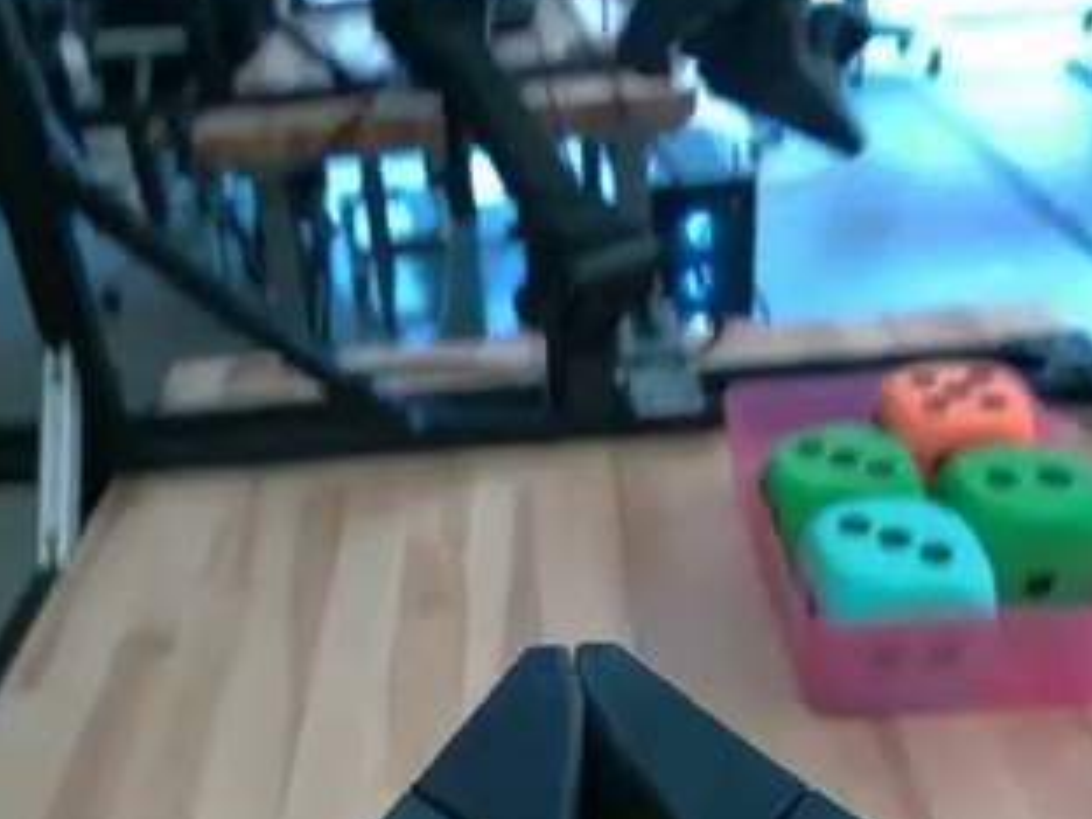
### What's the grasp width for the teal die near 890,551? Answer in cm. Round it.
roughly 8 cm

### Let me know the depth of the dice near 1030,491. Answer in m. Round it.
roughly 0.59 m

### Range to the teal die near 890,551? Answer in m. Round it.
roughly 0.57 m

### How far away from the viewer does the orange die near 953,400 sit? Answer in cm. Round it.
roughly 68 cm

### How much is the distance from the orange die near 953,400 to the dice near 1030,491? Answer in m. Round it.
roughly 0.10 m

